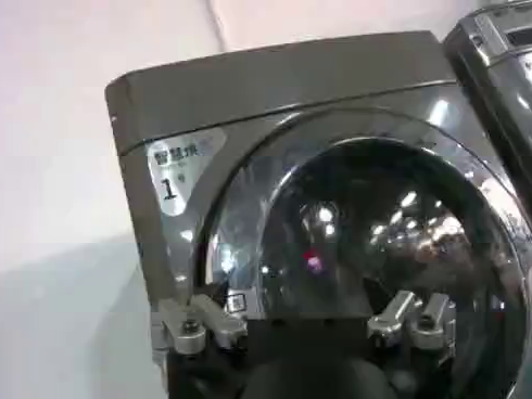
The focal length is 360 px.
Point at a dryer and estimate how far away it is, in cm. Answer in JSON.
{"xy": [399, 257], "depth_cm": 58.7}
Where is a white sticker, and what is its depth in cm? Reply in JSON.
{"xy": [179, 155], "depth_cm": 52.3}
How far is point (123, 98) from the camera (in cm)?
55.6
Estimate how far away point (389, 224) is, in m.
0.595
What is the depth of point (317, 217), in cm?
57.7
